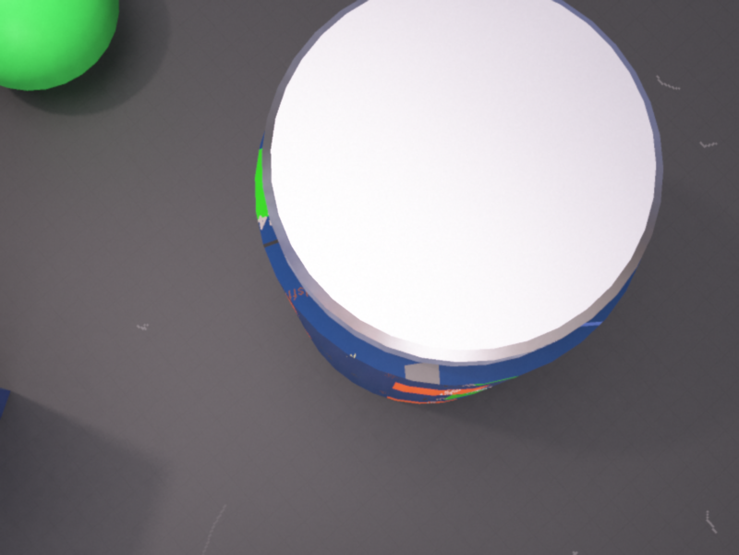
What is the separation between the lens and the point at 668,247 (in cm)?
30.7

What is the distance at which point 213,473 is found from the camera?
0.29 meters

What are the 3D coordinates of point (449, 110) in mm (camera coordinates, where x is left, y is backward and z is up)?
(-15, -179, 32)

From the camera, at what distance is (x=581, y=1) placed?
321 millimetres

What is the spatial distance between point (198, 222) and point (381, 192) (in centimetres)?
14.4

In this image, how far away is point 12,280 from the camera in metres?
0.30

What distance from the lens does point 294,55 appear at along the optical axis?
318 millimetres

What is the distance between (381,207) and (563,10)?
0.05 meters

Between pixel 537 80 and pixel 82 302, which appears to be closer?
pixel 537 80

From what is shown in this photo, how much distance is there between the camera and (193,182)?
31.0 centimetres

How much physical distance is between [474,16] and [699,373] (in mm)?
167

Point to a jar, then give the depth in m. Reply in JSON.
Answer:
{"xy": [455, 190], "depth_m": 0.176}

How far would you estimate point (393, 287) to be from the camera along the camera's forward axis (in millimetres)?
173

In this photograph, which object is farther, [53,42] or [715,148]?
[715,148]

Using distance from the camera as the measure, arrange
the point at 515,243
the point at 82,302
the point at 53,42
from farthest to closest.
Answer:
the point at 82,302
the point at 53,42
the point at 515,243

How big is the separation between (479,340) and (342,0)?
0.18 metres

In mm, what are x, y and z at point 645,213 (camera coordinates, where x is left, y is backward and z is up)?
(-51, -176, 12)

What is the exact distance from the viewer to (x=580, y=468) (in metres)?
0.29
